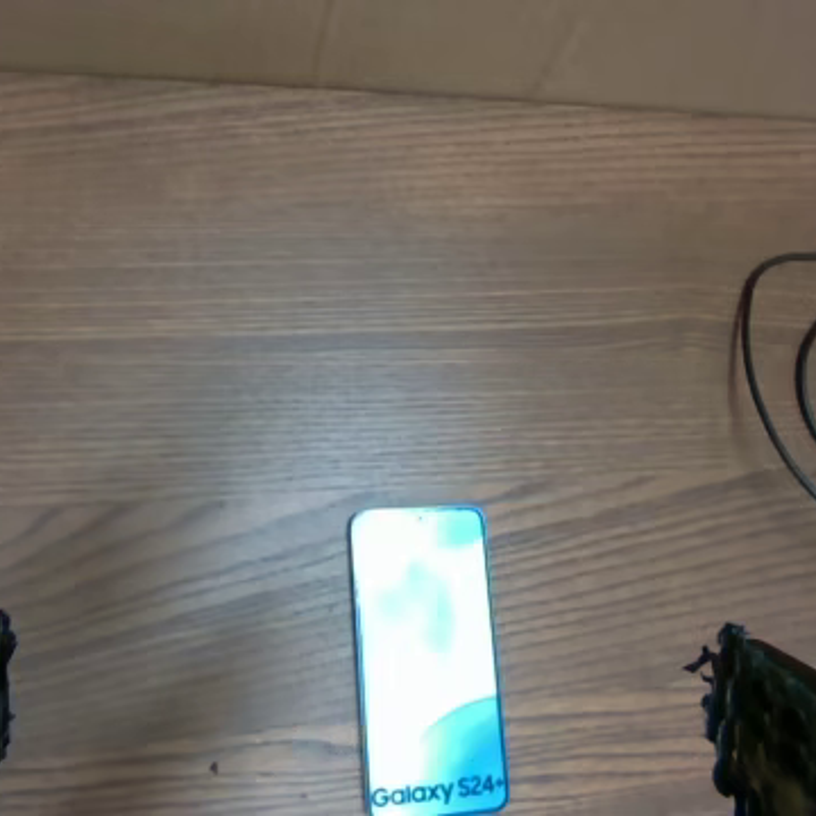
**Question:** From the wrist camera's point of view, how high or low is the phone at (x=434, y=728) relative to the gripper's aim?
Options: down by 243 millimeters | up by 243 millimeters
**Answer:** down by 243 millimeters

**Question:** Left or right of the claw is the phone?
Options: right | left
**Answer:** right

**Question:** depth of the phone
Options: 379 millimeters | 548 millimeters | 791 millimeters
**Answer:** 379 millimeters

